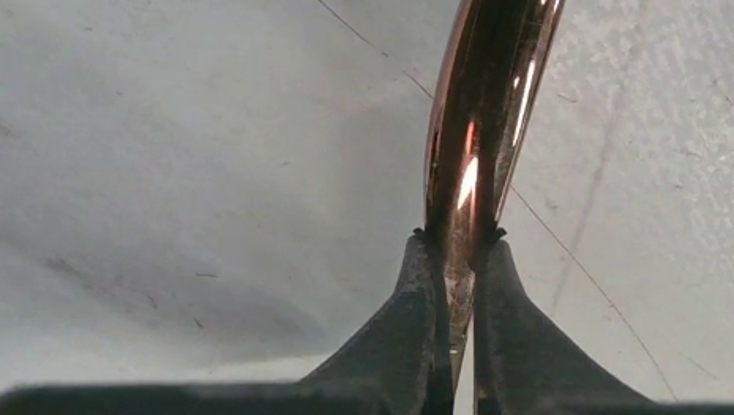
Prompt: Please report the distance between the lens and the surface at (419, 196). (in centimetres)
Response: 19.3

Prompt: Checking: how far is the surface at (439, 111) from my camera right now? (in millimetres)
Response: 133

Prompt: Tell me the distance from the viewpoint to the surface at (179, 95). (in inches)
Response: 7.3

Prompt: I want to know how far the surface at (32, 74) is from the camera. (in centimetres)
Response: 19.1

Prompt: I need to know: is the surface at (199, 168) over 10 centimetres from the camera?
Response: Yes.

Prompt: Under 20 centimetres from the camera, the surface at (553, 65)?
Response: Yes.

